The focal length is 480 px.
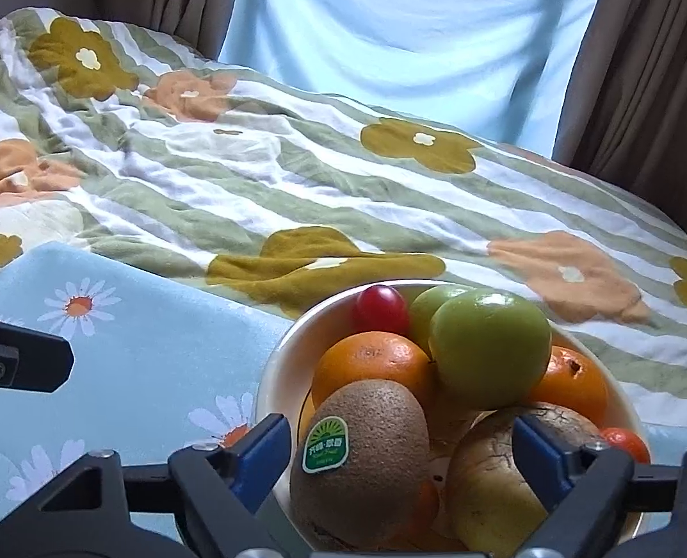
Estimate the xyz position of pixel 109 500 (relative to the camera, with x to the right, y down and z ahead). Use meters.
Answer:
(-0.043, 0.038, 0.071)

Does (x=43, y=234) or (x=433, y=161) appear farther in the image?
(x=433, y=161)

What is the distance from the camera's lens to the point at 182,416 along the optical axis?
22.7cm

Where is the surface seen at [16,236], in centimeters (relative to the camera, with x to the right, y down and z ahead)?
(-48.2, -6.9, 57.9)

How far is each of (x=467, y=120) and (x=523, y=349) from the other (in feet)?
4.617

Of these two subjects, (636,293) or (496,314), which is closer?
(496,314)

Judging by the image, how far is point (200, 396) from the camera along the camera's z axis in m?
0.239

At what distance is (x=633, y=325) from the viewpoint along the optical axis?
2.160ft

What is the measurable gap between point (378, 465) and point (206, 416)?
13.2 centimetres

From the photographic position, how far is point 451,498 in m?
0.170

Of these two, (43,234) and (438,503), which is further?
(43,234)

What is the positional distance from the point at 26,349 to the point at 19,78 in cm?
109.7

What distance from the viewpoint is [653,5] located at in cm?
95.4

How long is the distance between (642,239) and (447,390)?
97.3cm

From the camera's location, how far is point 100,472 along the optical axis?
80 millimetres

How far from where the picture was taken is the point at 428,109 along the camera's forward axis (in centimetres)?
145.2

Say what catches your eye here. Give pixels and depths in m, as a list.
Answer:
- brownish pear (494, 480): 0.157 m
- white bowl (289, 358): 0.227 m
- green sticker (326, 446): 0.135 m
- red fruit (379, 308): 0.250 m

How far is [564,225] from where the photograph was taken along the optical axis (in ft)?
2.893
